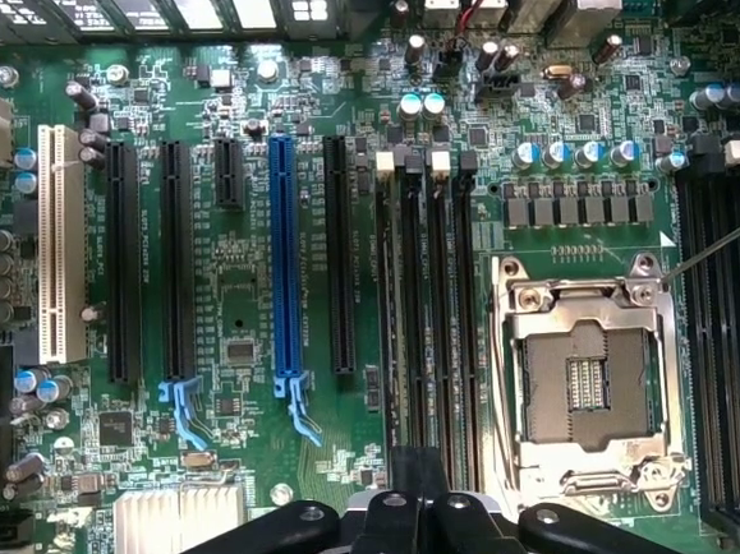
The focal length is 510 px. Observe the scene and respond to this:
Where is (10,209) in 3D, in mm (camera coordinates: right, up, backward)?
(-137, 26, -191)

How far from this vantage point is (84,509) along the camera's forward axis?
18.8 centimetres

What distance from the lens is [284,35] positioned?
19.8 cm

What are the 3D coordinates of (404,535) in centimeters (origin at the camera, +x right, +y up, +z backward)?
(0.6, -4.5, -8.7)

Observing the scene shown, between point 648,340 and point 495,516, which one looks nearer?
point 495,516

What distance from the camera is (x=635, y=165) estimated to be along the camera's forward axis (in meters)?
0.203

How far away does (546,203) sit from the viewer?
19.5cm

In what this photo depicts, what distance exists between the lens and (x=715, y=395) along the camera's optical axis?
0.199 m

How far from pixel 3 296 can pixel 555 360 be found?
0.211 metres

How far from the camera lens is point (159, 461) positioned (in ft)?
0.625

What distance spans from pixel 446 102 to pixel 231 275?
109mm

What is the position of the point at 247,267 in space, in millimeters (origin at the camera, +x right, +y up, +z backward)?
(-47, 4, -195)

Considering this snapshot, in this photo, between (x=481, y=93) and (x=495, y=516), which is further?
(x=481, y=93)

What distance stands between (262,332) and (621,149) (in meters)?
0.158

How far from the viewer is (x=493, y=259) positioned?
18.0 cm

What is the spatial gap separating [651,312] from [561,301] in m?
0.036

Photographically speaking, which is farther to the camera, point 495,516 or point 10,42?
point 10,42

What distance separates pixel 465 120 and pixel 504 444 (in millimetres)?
129

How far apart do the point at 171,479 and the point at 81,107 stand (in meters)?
0.148

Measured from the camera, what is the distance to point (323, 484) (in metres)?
0.193

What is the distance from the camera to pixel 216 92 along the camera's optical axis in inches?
7.79
